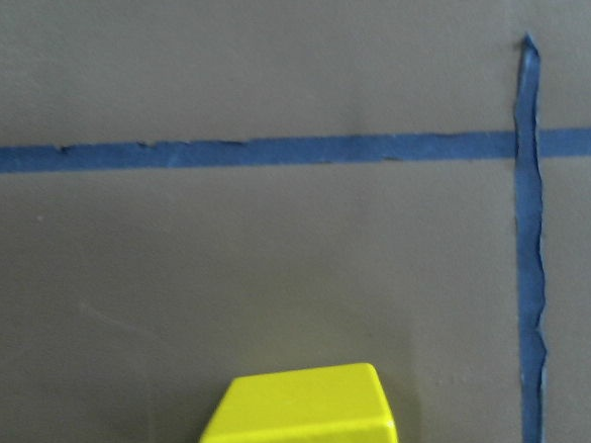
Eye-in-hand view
the surface at [233, 123] camera depth	16.6 centimeters.
lens-to-surface at [287, 325] distance	16.4 centimeters.
the surface at [578, 8] depth from viewpoint	16.3 centimeters.
proximity winner the surface at [457, 345] vs the surface at [279, 437]	The surface at [279, 437].
straight-line distance the surface at [578, 8] to the surface at [186, 106]	14.1 centimeters.
the surface at [320, 19] camera range	16.6 centimeters.
the surface at [186, 106] depth from viewpoint	16.6 centimeters.
